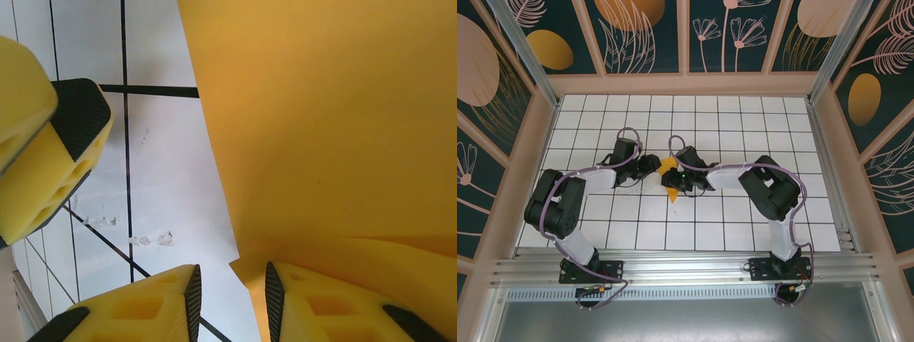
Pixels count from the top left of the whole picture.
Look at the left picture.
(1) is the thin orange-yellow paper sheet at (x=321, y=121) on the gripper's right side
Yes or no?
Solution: Yes
